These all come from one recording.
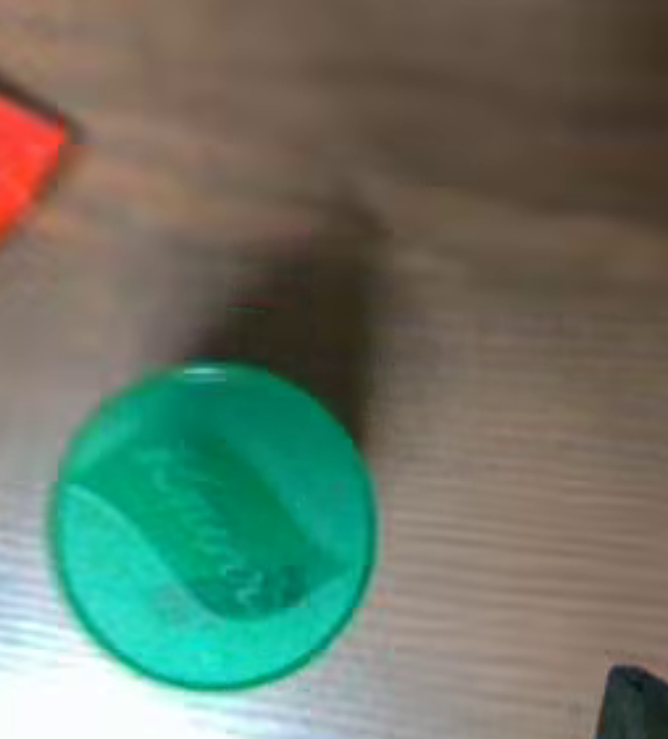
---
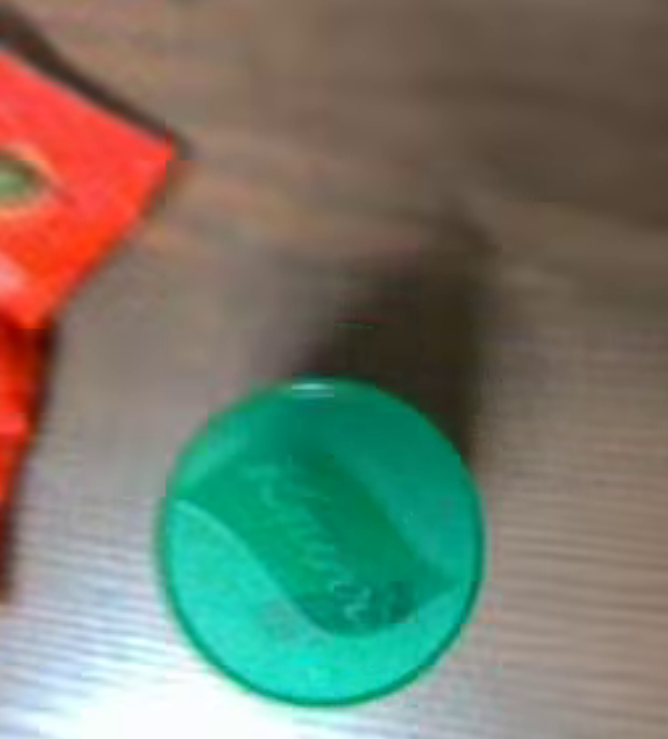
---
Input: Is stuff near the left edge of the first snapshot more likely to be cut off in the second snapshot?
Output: no
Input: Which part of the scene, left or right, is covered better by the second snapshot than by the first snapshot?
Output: left
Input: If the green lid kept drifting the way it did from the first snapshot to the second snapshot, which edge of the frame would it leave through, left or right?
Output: right
